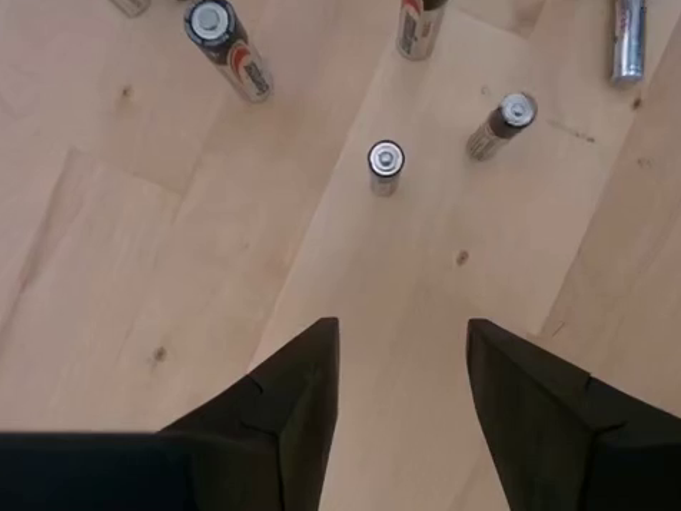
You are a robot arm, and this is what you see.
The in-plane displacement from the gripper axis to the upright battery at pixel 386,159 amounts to 0.6 cm left and 3.7 cm up.
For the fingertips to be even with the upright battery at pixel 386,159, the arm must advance 3.0 cm.
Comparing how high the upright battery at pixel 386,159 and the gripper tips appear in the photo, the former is higher.
